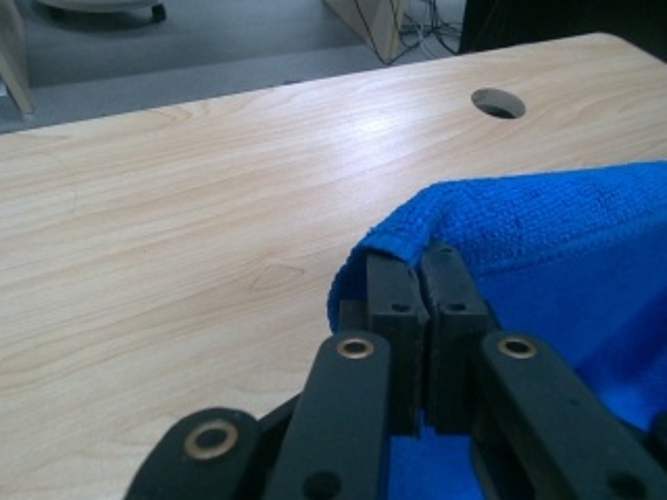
How far apart, point to point, are the point at (274,69) and the point at (382,440), in mm? Just the number.
Answer:
1587
Report the depth value at the point at (365,192). Measure in mm. Just the number.
Answer:
304
Distance of the point at (382,440) from the lens, in mm? Just the number.
Answer:
53
